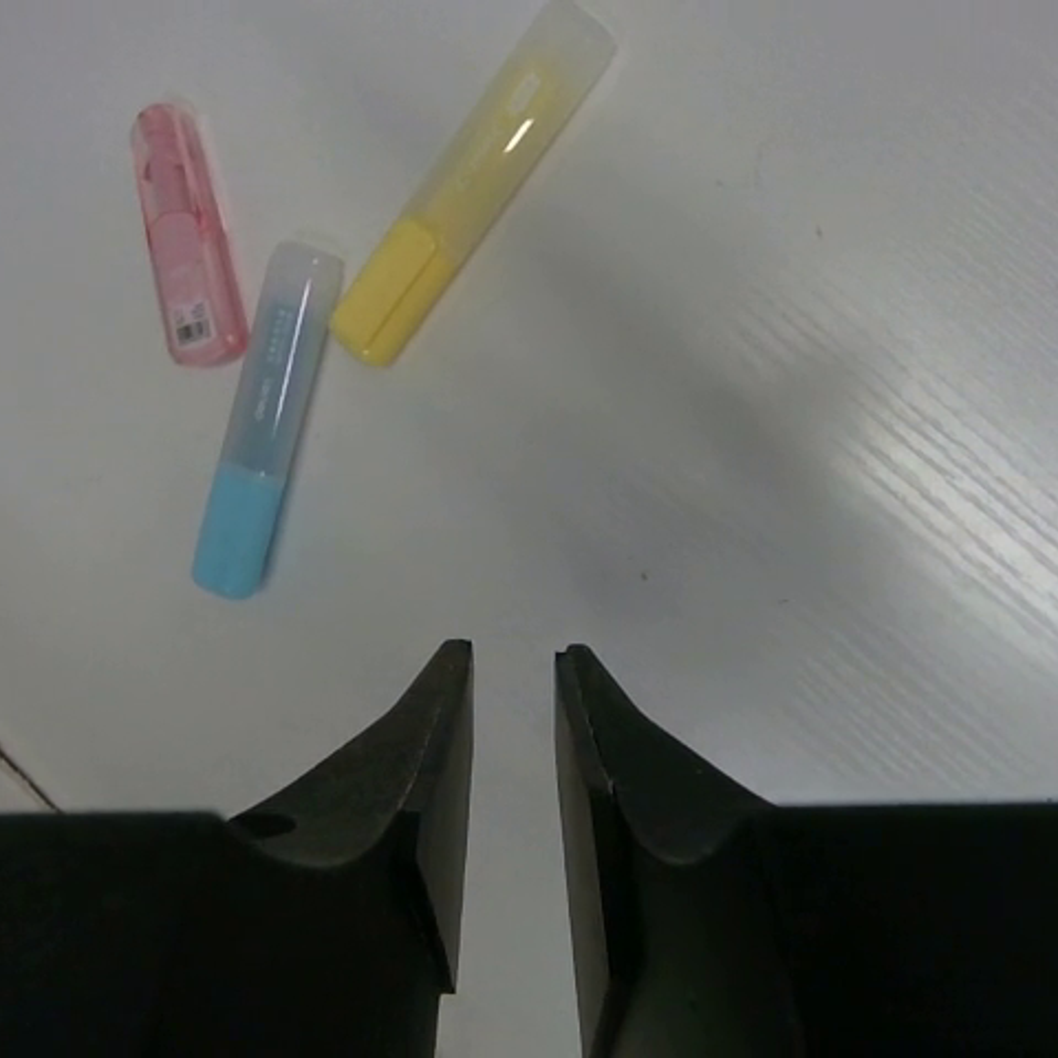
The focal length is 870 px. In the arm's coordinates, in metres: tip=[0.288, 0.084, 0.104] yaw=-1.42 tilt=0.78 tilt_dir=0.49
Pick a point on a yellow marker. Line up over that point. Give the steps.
Yellow marker: pixel (563, 54)
Where the gripper would land: (638, 562)
Error right in the image ≈ -0.023 m
Error up in the image ≈ 0.146 m
Image right, in the arm's axes = (cos(yaw), sin(yaw)) = (cos(-1.42), sin(-1.42)) = (0.150, -0.989)
Image up, in the arm's axes = (-sin(yaw), cos(yaw)) = (0.989, 0.150)
Move = error right · image right + error up · image up = -0.023 · (0.150, -0.989) + 0.146 · (0.989, 0.150) = (0.141, 0.045) m
New position = tip + move = (0.288, 0.084) + (0.141, 0.045) = (0.429, 0.129) m
Distance to move = √(0.141² + 0.045²) = 0.148 m
Already lined up (within 0.02 m)? 0.148 ≥ 0.02, so no
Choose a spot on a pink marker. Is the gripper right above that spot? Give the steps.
Pink marker: pixel (195, 281)
Where the gripper would land: (638, 562)
Error right in the image ≈ -0.150 m
Error up in the image ≈ 0.090 m
Image right, in the arm's axes = (cos(yaw), sin(yaw)) = (cos(-1.42), sin(-1.42)) = (0.150, -0.989)
Image up, in the arm's axes = (-sin(yaw), cos(yaw)) = (0.989, 0.150)
Move = error right · image right + error up · image up = -0.150 · (0.150, -0.989) + 0.090 · (0.989, 0.150) = (0.067, 0.162) m
New position = tip + move = (0.288, 0.084) + (0.067, 0.162) = (0.355, 0.246) m
Distance to move = √(0.067² + 0.162²) = 0.175 m
Lined up (within 0.02 m)? 0.175 ≥ 0.02, so no
